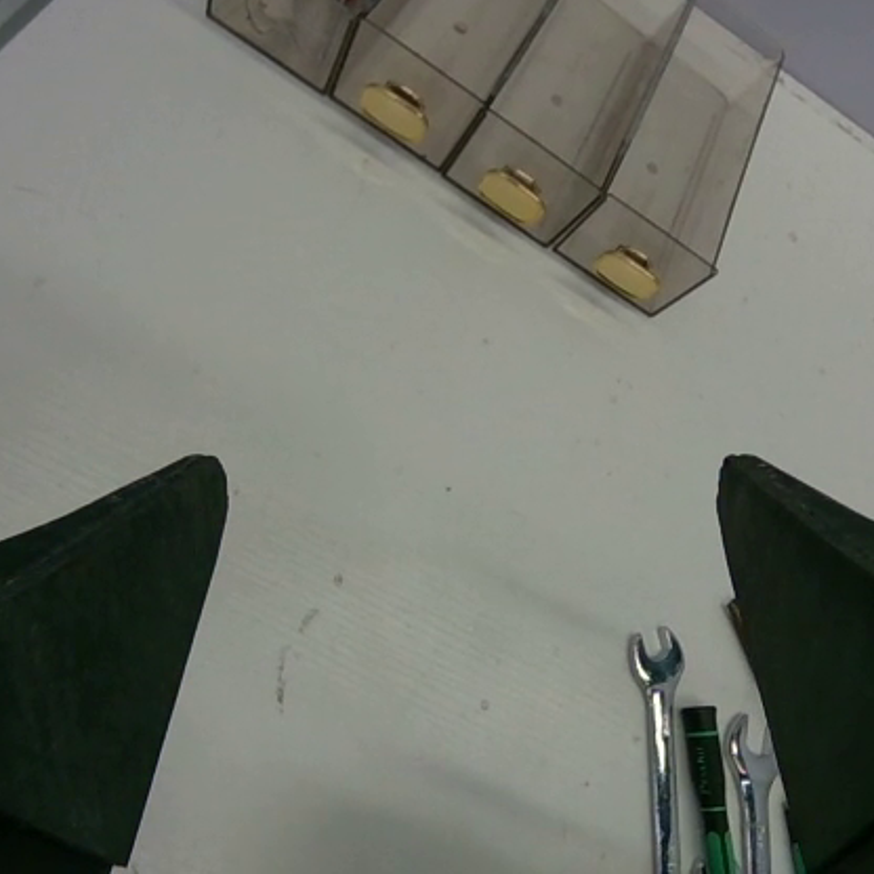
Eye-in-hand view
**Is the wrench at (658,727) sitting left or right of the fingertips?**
My answer: right.

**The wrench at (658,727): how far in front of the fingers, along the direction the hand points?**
Roughly 0.05 metres ahead of the tips.

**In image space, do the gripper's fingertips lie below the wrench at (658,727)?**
No.

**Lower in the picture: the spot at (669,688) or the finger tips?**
The spot at (669,688) is lower in the picture.

